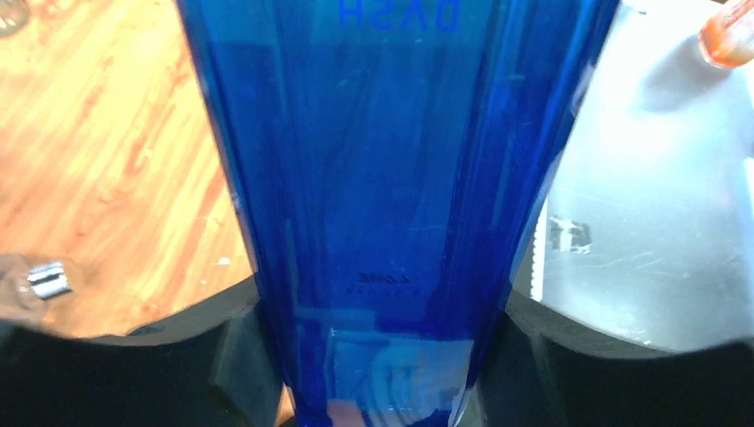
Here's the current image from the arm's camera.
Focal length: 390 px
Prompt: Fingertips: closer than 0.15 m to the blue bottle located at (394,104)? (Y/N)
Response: Y

